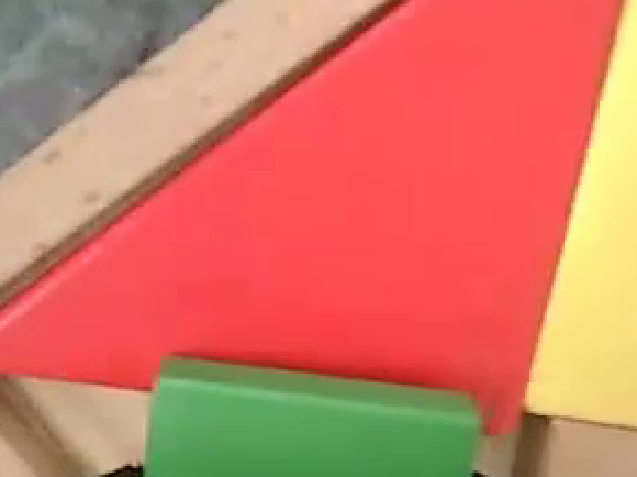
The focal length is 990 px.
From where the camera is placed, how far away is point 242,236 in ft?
0.413

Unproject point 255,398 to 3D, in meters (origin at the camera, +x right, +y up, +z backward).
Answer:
(-0.007, -0.018, -0.110)

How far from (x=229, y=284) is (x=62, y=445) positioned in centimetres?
3.5

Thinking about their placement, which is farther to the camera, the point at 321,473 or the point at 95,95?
the point at 95,95

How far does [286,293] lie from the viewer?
0.128 meters

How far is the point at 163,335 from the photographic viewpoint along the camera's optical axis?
0.127 meters

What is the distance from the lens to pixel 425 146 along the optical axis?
12.7cm

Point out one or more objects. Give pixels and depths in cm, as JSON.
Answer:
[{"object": "tray", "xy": [203, 60], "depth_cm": 12.2}]

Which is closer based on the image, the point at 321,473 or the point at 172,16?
the point at 321,473

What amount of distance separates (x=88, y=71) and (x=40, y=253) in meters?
0.025

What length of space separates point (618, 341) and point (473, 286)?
0.82 inches

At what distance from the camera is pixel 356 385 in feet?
0.376

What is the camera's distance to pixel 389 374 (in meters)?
0.131

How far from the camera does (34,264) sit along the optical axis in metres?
0.125

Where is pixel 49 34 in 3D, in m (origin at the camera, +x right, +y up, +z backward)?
(-0.035, 0.026, -0.130)

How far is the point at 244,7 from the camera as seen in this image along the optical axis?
0.400 feet

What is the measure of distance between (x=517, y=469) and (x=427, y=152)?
0.159 ft
